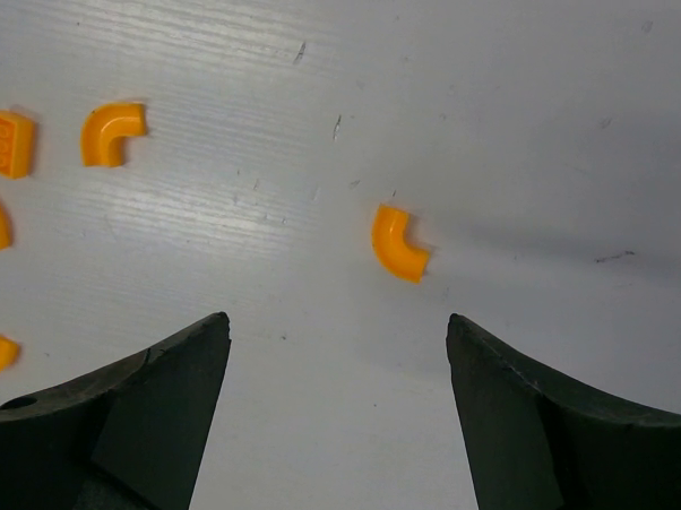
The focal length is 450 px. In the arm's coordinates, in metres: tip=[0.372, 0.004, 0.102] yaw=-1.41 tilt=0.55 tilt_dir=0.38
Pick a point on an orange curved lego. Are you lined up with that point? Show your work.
Orange curved lego: at (406, 260)
Going straight down, the gripper lands at: (366, 248)
Gap right in the picture ≈ 0.022 m
Gap up in the picture ≈ -0.004 m
Picture right, in the arm's axes = (cos(yaw), sin(yaw)) = (cos(-1.41), sin(-1.41)) = (0.160, -0.987)
Picture up, in the arm's axes = (-sin(yaw), cos(yaw)) = (0.987, 0.160)
Move = gap right × picture right + gap up × picture up = 0.022 × (0.160, -0.987) + (-0.004) × (0.987, 0.160) = (0.000, -0.022) m
Goal = tip + move = (0.372, 0.004) + (0.000, -0.022) = (0.372, -0.018) m
Length of the move = √(0.000² + (-0.022)²) = 0.022 m
Lined up (within 0.02 m)? 0.022 ≥ 0.02, so no
